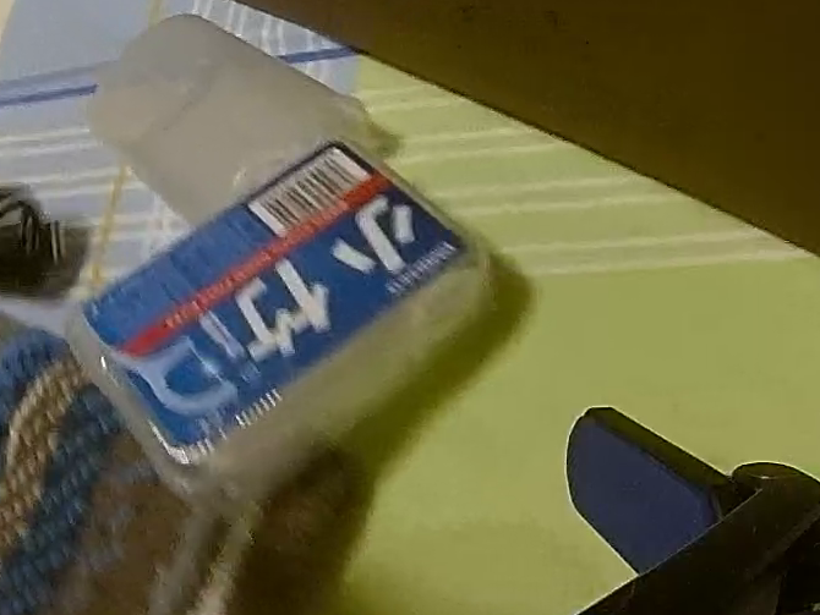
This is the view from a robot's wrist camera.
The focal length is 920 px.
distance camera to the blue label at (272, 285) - 0.197 m
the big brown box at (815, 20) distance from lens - 0.126 m
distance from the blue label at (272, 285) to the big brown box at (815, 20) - 0.122 m
